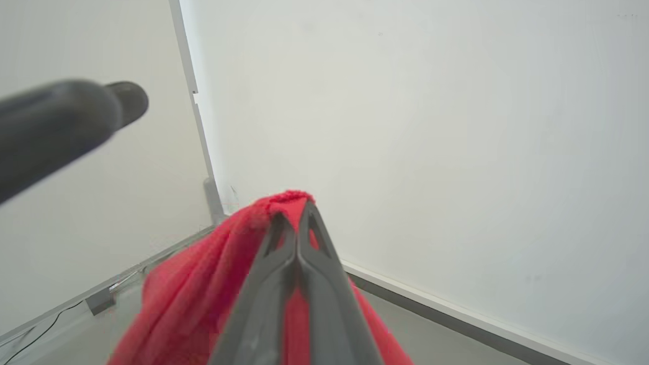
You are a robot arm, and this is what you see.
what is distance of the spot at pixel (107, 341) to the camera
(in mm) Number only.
639
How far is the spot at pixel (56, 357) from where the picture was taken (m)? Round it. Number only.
0.60
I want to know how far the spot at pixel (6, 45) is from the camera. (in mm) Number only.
515
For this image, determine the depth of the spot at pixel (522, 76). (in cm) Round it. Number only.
43
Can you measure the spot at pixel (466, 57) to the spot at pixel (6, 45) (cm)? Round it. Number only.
83
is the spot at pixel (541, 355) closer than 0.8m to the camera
yep
